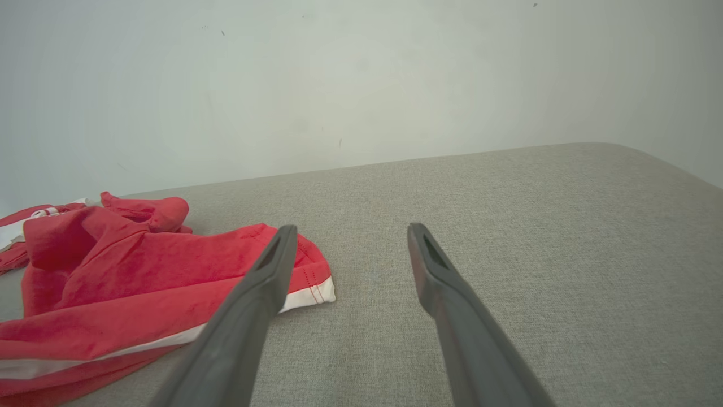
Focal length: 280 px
<question>Distance from camera: which is greater, the garment located at (130,277) or pixel (511,315)?</question>
<answer>the garment located at (130,277)</answer>
<question>Pixel (392,286) is how far from the camera? No need to be exact.</question>
<answer>22cm</answer>
<question>State how much farther from the camera pixel (216,215) is than pixel (142,238). No need to be exact.</question>
<answer>14cm</answer>
<question>Pixel (218,205) or pixel (74,61), farther from camera?</question>
<answer>pixel (74,61)</answer>
